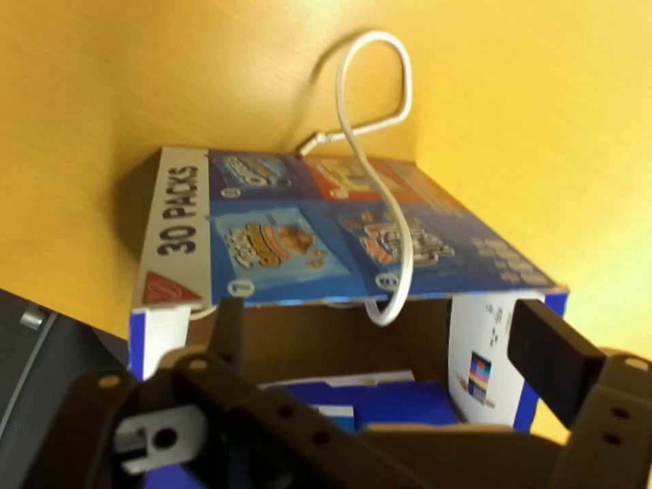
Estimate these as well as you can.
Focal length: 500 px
How far are the spot at (47, 452) and the table @ (528, 136) from each other (cm)?
50
How far are the spot at (142, 203) and the spot at (557, 431) from each other (cm)?
66
How far are the spot at (123, 392) and the spot at (111, 257) from each other (cm)?
42
How far are the spot at (399, 170) and the spot at (148, 249) from each other (cm)?
25
Need depth of the spot at (399, 170) from the camera. (Unit: cm)
45
From the camera, how far is the spot at (47, 452) (cm)?
8
